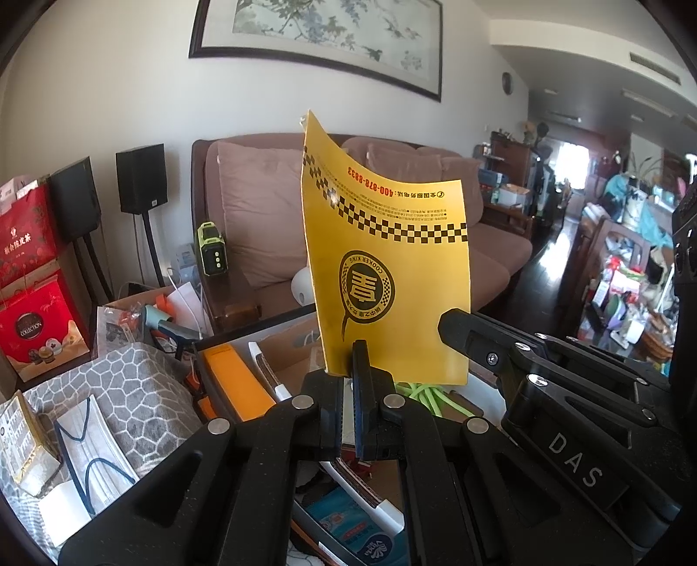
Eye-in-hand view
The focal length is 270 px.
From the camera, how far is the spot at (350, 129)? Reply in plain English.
It's roughly 130 centimeters from the lens.
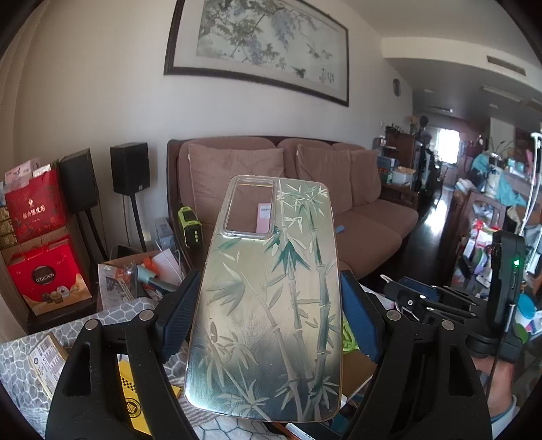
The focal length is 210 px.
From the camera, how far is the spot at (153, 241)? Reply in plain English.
It's roughly 108 centimeters from the lens.
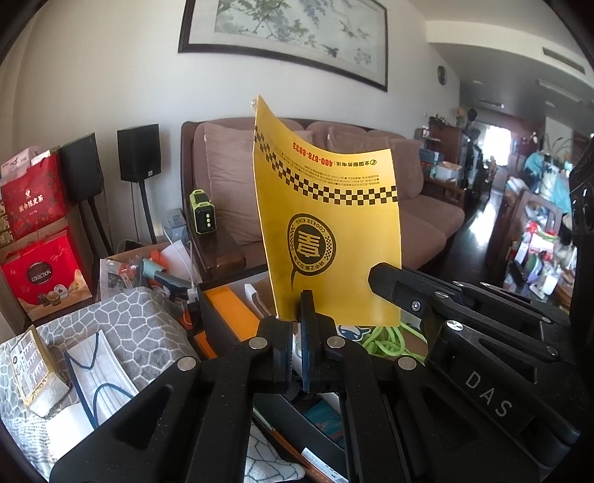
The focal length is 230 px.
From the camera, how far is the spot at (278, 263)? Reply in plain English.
It's roughly 12 centimeters from the lens.
